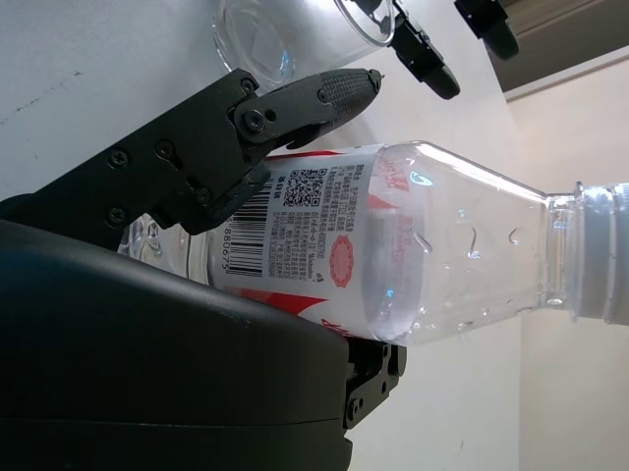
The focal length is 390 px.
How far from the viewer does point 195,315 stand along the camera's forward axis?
6.0 cm

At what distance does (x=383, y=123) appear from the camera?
0.35m

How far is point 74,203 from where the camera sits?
0.221 feet

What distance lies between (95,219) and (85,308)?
0.03 meters

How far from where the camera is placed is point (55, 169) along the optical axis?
145mm

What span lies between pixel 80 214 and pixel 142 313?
0.087ft

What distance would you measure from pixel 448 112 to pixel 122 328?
0.51m

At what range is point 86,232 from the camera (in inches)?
2.70

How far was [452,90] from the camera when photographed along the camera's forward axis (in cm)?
33.2

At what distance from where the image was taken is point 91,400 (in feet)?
0.16

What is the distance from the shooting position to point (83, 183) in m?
0.07

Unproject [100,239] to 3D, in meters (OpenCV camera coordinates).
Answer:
(-0.040, 0.001, 0.070)

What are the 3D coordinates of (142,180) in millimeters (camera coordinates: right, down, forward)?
(-35, -11, 74)

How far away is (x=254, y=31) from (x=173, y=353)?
21.8 centimetres

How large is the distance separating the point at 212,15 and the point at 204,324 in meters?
0.22

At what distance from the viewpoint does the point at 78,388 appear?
4.9 centimetres

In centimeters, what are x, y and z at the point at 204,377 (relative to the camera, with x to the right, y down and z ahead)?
(-1.8, 2.2, 6.0)
